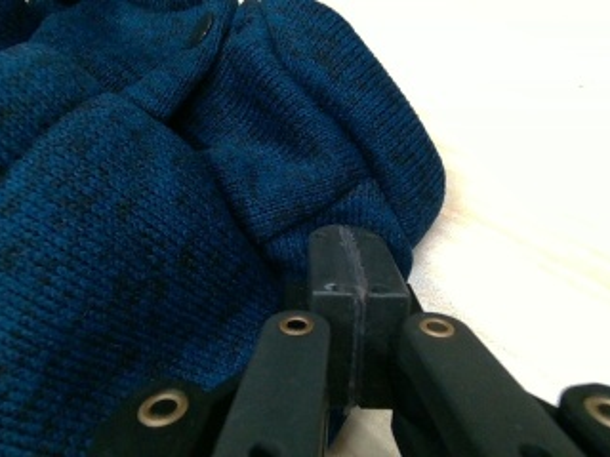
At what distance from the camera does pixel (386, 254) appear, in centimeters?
Depth: 8.7 cm.
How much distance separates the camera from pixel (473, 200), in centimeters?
12.5 cm.
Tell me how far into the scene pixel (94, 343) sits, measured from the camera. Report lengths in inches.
Roughly 2.9 in from the viewpoint.
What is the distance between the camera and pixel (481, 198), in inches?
Pixel (481, 198) sits about 4.9 in away.
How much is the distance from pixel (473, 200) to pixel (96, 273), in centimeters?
It's about 10.3 cm.
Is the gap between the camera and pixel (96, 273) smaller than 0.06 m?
no
